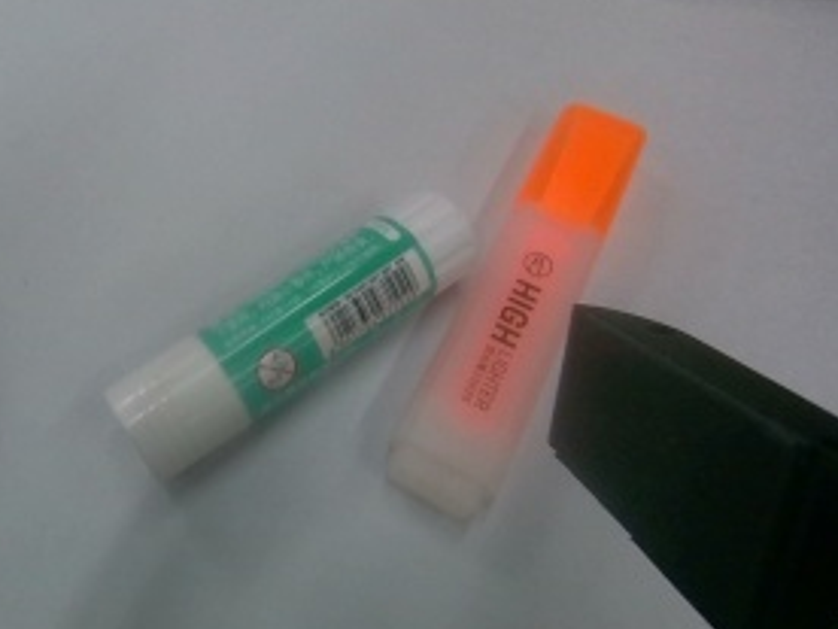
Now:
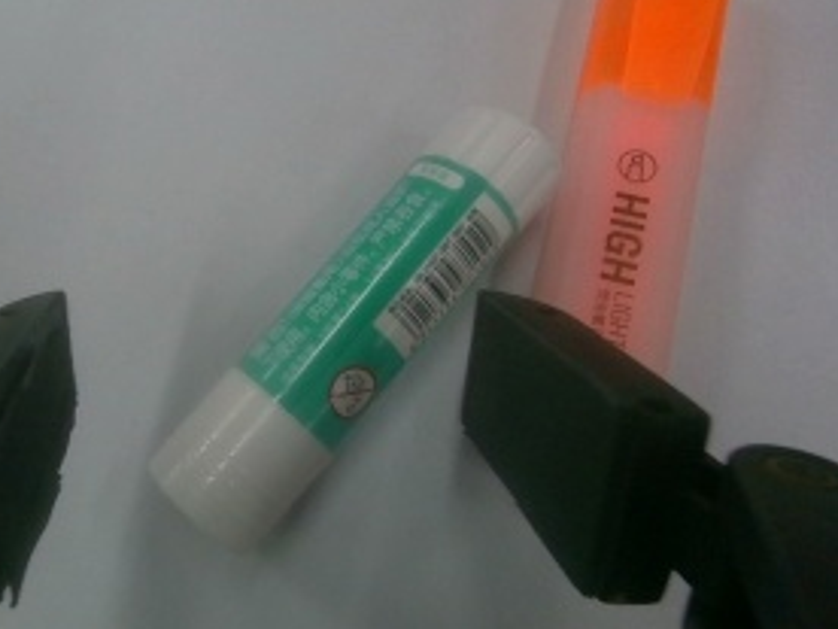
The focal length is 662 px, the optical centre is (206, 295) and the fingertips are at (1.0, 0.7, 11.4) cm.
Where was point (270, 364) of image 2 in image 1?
[219, 334]
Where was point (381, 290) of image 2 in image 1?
[318, 299]
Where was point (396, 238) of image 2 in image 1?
[338, 265]
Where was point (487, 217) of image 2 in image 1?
[411, 267]
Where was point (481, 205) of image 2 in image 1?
[408, 256]
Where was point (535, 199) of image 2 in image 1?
[454, 266]
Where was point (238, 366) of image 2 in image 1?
[194, 333]
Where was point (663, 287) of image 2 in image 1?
[538, 354]
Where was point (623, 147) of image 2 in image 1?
[531, 248]
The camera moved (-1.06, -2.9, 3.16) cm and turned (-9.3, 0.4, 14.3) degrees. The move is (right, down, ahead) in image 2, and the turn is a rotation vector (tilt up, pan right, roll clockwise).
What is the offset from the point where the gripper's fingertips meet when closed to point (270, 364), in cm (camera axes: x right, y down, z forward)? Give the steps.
In image 1: (219, 334)
Lens distortion: small
Without the rotation = (219, 334) rotated by (9.3, -0.4, -14.3) degrees = (210, 224)
Parallax in y = 224 - 364 = -140 px
Pixels from centre = 224 - 295 = -71 px
Depth = (focal length * move down - pixels from centre * move ahead) / parallax = (662 * (-2.9) - (-71) * 3.16) / (-140) = (-1919.8 - (-224.36)) / (-140) = -1695.44 / (-140) = 12.1 cm
Right of the camera = (x - centre x) * depth / focal length = (270 - 206) * 12.1 / 662 = 1.2 cm
Down from the camera = (y - centre y) * depth / focal length = (364 - 295) * 12.1 / 662 = 1.3 cm
From the fingertips = (right, down, depth) - fingertips = (1.2, 1.3, 12.1) - (1.0, 0.7, 11.4) = (0.2, 0.6, 0.7) cm
If I closed now, would that point be between the fingertips? maybe
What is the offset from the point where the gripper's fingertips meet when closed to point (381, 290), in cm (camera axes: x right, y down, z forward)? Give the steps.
In image 1: (318, 299)
Lens distortion: small
Without the rotation = (318, 299) rotated by (9.3, -0.4, -14.3) degrees = (299, 164)
Parallax in y = 164 - 290 = -126 px
Pixels from centre = 164 - 295 = -131 px
Depth = (focal length * move down - pixels from centre * move ahead) / parallax = (662 * (-2.9) - (-131) * 3.16) / (-126) = (-1919.8 - (-413.96)) / (-126) = -1505.84 / (-126) = 12.0 cm
Right of the camera = (x - centre x) * depth / focal length = (381 - 206) * 12.0 / 662 = 3.2 cm
Down from the camera = (y - centre y) * depth / focal length = (290 - 295) * 12.0 / 662 = -0.1 cm
From the fingertips = (right, down, depth) - fingertips = (3.2, -0.1, 12.0) - (1.0, 0.7, 11.4) = (2.2, -0.8, 0.6) cm
If I closed now, would that point be between the fingertips? maybe
